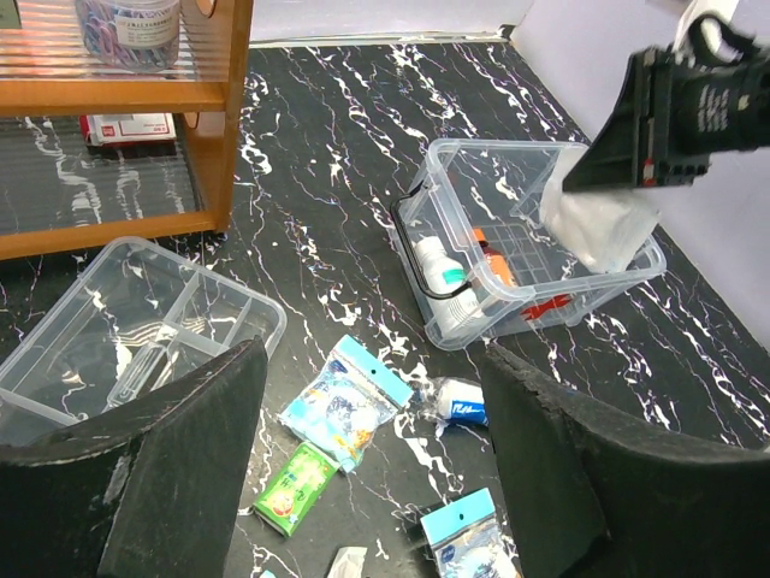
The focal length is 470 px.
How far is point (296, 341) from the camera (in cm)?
41.5
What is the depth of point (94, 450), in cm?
6.4
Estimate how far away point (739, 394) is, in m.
0.568
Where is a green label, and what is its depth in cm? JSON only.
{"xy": [448, 276], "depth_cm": 44.8}
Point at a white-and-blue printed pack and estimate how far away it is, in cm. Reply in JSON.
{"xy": [463, 535], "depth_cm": 36.3}
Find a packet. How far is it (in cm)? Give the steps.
Pixel: (356, 394)
Opposite edges: (316, 379), (377, 428)
Span in pixels = sqrt((377 - 316)^2 + (428 - 379)^2) = 78 px
Real span: about 6.4 cm
Distance from the camera = focal length * real span / span in pixels = 470 * 6.4 / 78 = 38.6 cm
